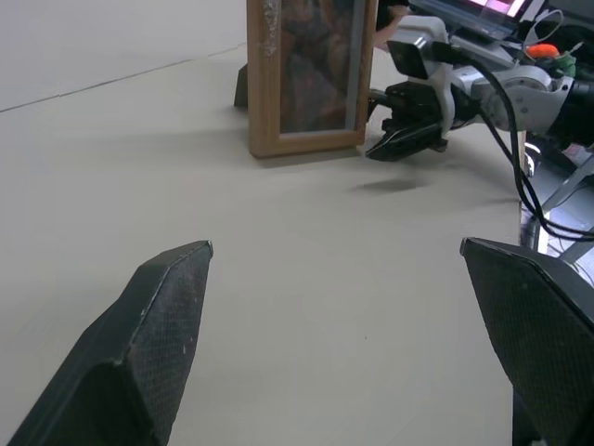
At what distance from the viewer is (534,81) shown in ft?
1.079

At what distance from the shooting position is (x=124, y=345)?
58mm

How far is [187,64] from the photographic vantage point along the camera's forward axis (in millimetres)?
391

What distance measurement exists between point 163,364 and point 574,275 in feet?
0.260

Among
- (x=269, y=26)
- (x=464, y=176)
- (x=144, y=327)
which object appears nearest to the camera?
(x=144, y=327)

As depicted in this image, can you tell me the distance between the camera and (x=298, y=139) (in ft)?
1.042

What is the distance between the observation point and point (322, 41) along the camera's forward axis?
0.299m

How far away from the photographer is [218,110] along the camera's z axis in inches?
13.46

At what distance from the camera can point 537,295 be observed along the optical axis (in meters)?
0.070

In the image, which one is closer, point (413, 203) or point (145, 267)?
point (145, 267)

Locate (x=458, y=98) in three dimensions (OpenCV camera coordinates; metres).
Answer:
(0.149, -0.117, 0.337)

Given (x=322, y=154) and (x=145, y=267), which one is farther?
(x=322, y=154)

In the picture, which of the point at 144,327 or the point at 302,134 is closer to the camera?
the point at 144,327

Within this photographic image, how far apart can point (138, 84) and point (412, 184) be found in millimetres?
272

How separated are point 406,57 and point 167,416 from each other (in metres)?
0.323

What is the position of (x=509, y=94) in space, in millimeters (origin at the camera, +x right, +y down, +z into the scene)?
(197, -121, 336)

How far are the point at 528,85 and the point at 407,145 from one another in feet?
0.411

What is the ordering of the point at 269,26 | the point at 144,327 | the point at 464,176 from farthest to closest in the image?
the point at 464,176 → the point at 269,26 → the point at 144,327

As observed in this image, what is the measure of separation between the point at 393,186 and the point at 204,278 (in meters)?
0.266

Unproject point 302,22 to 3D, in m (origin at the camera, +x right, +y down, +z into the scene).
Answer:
(0.004, -0.159, 0.285)

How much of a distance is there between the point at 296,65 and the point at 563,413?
0.287m

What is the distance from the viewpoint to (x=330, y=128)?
33.2cm

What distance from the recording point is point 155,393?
6.3 centimetres
